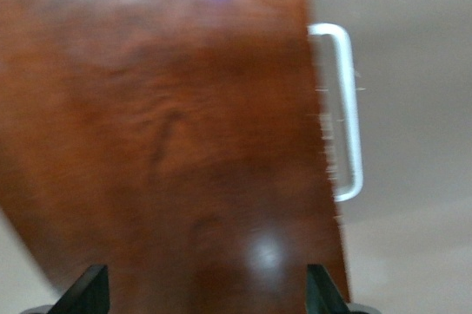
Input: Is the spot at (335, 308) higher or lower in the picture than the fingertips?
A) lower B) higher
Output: A)
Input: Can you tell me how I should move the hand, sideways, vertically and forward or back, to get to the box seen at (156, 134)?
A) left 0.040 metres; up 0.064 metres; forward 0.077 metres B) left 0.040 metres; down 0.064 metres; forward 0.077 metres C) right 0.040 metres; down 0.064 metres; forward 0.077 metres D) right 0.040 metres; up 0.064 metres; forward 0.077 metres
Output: A)
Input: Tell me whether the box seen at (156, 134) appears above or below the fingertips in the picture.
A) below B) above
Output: B)
